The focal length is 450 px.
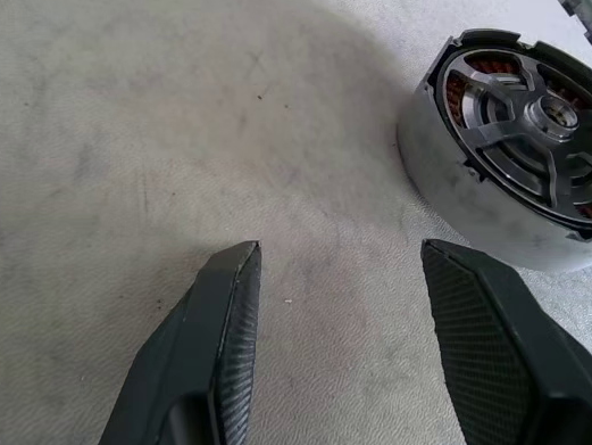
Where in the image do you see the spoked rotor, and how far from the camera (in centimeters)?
(543, 128), 14.1 centimeters

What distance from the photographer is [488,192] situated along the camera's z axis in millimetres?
127

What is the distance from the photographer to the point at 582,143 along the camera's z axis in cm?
14.3

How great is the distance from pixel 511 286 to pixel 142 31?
10.8 cm

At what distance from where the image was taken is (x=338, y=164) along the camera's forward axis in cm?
13.2

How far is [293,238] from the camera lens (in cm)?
11.1

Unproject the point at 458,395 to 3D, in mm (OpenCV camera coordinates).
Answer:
(33, 35, 90)

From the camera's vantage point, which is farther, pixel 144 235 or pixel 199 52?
pixel 199 52

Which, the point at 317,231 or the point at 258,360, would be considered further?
the point at 317,231

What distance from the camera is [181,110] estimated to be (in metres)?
0.112

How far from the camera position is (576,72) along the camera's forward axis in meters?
0.161

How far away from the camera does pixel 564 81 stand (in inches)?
6.26

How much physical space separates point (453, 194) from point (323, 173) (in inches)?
1.60

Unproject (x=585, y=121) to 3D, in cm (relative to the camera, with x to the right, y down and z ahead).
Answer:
(9.8, -3.4, 15.0)

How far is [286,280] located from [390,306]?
0.031 metres

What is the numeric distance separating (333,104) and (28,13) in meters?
0.087

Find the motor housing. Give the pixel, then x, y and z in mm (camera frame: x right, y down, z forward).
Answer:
[464,184], at (49, -11, 130)

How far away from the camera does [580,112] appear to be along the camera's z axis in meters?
0.152
